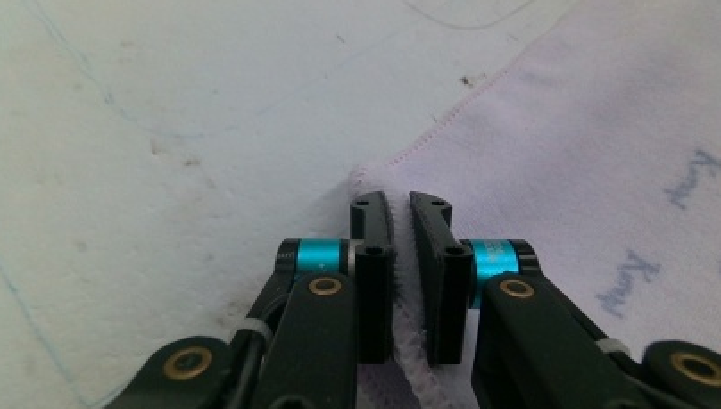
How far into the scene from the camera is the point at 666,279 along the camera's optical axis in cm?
10.9

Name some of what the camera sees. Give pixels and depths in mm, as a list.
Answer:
- towel (605,127): 156 mm

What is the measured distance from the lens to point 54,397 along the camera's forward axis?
0.096 metres

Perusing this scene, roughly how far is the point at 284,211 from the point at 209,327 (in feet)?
0.136

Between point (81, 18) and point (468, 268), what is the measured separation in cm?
18.2

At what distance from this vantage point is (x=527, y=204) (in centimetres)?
12.2

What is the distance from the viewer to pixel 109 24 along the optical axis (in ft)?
0.516

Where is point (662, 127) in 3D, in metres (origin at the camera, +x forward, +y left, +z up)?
(0.161, -0.126, 0.032)

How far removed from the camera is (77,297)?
10.7cm

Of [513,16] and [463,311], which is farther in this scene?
[513,16]

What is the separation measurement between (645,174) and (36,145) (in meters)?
0.213

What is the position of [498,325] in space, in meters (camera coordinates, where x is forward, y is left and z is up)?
(0.065, -0.023, -0.021)

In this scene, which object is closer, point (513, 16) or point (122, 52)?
point (122, 52)

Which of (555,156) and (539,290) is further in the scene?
(555,156)

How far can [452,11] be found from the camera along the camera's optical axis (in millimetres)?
186

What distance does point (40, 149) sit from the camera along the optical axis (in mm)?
128

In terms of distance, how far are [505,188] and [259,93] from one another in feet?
0.317

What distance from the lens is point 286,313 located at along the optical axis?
63 millimetres
